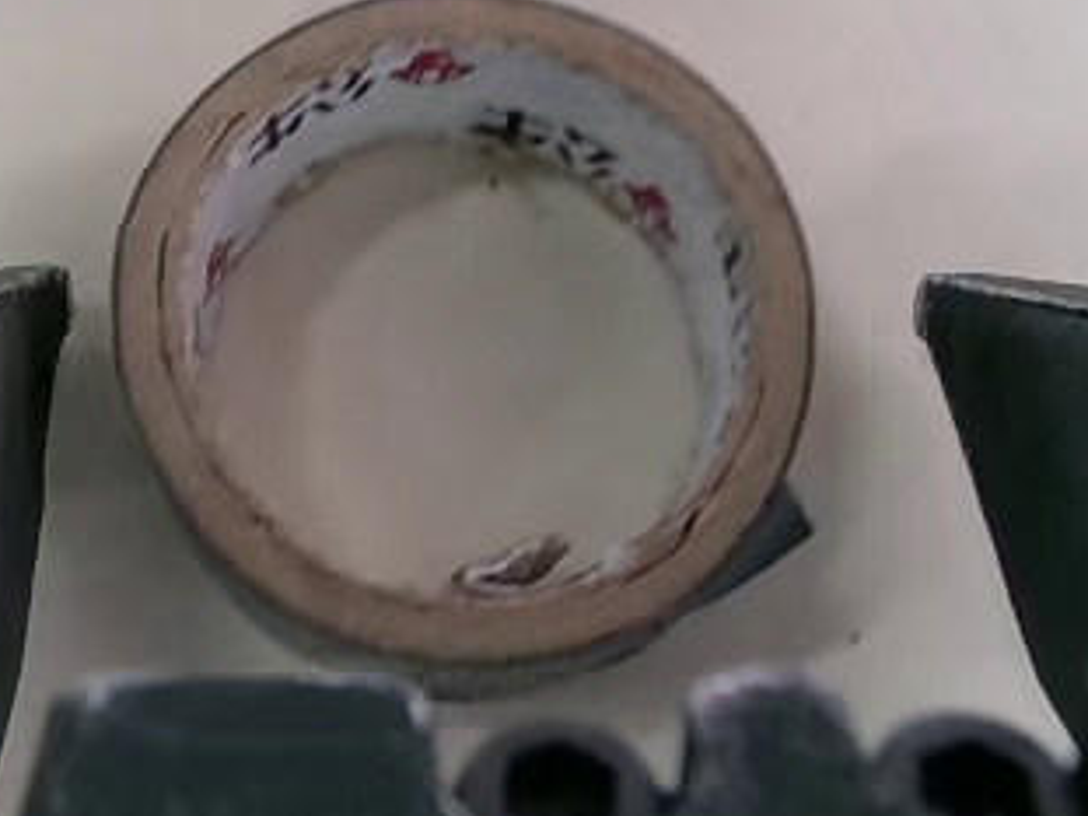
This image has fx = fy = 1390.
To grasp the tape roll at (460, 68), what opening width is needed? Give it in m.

0.048 m

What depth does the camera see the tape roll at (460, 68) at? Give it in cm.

10.9 cm

